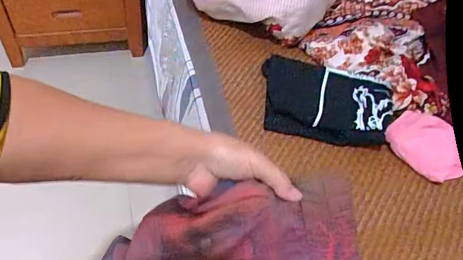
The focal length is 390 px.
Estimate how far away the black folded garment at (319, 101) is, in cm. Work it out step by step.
Edges: (265, 91), (393, 118)
True size ≈ 22.7 cm
Apparent size = √((393 - 265)² + (118 - 91)²) = 131 px
Depth = focal length × true size / apparent size = 390 × 22.7 / 131 = 67.6 cm
